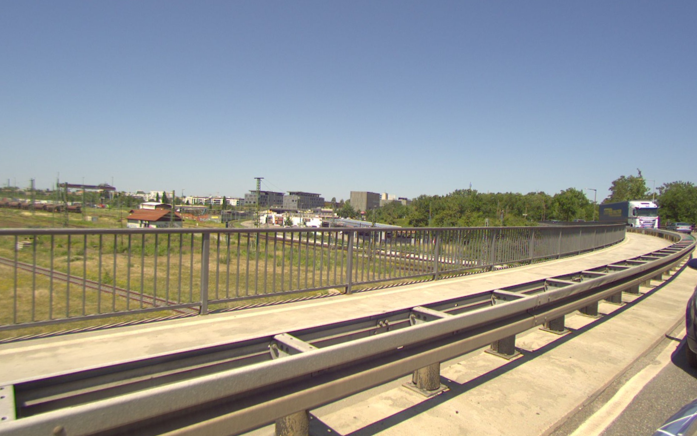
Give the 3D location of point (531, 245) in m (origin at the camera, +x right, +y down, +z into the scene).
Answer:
(4.90, 0.70, 11.51)

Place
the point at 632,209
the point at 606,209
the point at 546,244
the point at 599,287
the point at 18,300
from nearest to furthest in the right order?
1. the point at 599,287
2. the point at 546,244
3. the point at 18,300
4. the point at 632,209
5. the point at 606,209

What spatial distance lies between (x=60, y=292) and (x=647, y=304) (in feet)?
154

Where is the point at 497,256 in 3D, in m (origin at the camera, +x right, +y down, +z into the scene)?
(3.49, 0.88, 10.04)

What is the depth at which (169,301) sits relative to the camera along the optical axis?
4091 cm

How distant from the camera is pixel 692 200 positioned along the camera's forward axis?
74279 millimetres

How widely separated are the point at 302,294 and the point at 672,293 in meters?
39.4

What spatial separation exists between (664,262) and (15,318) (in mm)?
40006

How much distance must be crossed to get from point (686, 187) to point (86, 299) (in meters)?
93.4

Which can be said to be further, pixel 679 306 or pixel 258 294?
pixel 258 294

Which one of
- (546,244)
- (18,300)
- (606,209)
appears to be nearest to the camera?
(546,244)

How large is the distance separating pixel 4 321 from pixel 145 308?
993cm

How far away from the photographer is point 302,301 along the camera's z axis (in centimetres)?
4160

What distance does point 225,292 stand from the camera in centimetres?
4410

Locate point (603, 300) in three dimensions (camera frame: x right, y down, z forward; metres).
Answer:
(4.13, 1.29, 7.01)

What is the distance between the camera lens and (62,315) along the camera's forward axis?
108 feet

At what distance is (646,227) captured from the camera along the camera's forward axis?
43932mm

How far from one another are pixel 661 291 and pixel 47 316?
126 feet

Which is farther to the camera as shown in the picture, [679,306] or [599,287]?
[679,306]

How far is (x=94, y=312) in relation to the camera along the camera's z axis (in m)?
34.1

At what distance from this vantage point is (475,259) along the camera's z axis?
9251 millimetres

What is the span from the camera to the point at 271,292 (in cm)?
4572

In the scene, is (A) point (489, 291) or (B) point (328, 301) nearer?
(A) point (489, 291)
